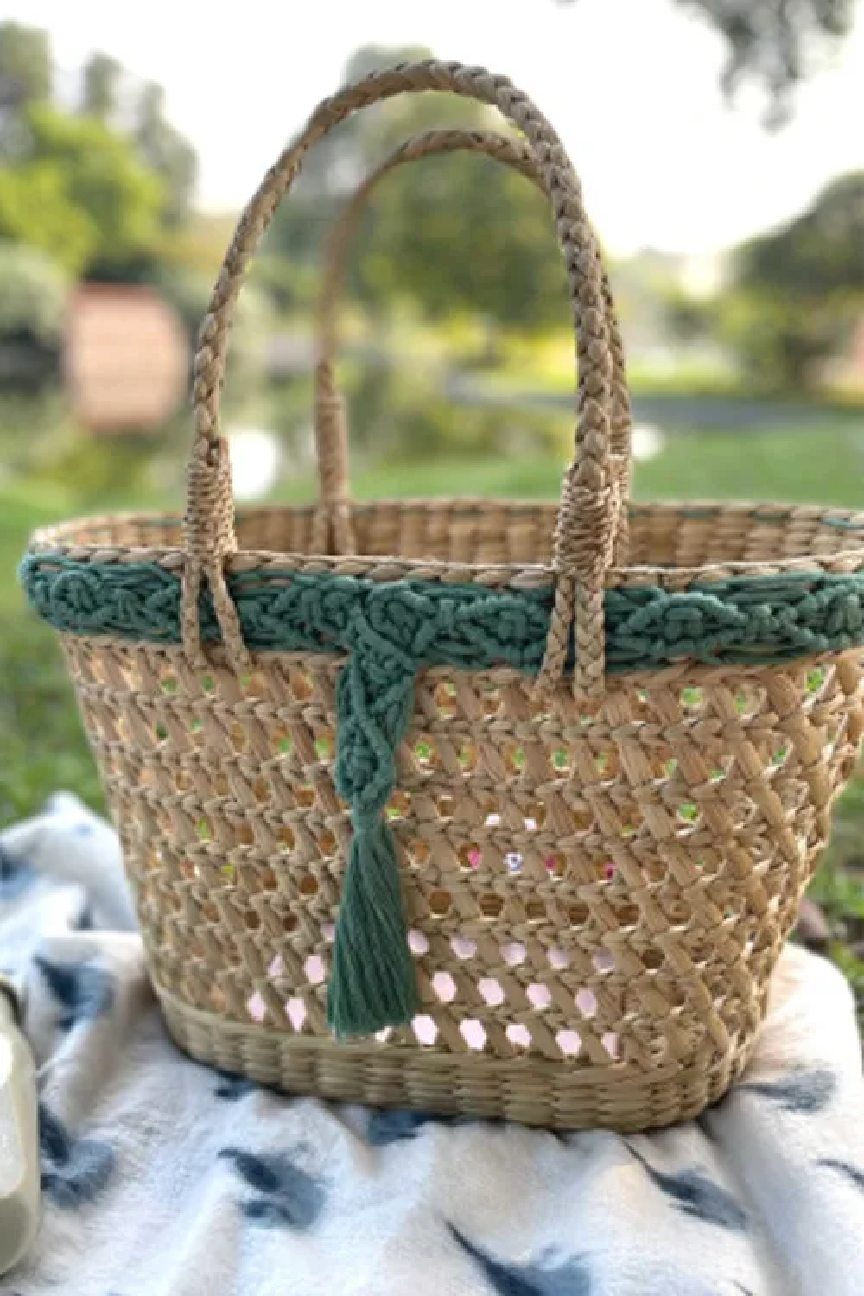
<question>What's the range from the camera to the braided straw handle seen at (x=591, y=406)? Give it in cm. Round it.</question>
<answer>The camera is 84 cm from the braided straw handle seen at (x=591, y=406).</answer>
<question>How much is the distance from the braided straw handle seen at (x=591, y=406) to the green macrame tassel seen at (x=372, y=940)? Give it in cm. Round it.</question>
<answer>It's about 26 cm.</answer>
<question>Would you say point (x=650, y=534) is behind point (x=408, y=811), depth-wise, from the camera's view? (yes/no)</question>
<answer>yes</answer>
<question>Compute the norm of the vector from point (x=408, y=811) to point (x=650, y=534). Give it in cm. Round it.</question>
<answer>roughly 34 cm</answer>
<question>camera to the green macrame tassel seen at (x=372, y=940) distance pls
Give it in cm. Round it.</question>
<answer>It's about 92 cm away.</answer>
<question>Check whether the distance from the camera to point (x=787, y=614) is below 56 cm. (yes/no)</question>
<answer>no</answer>
<question>I'd like the distance from the camera to point (x=158, y=823). Give it in cm. Round it.</question>
<answer>I'd estimate 101 cm.</answer>
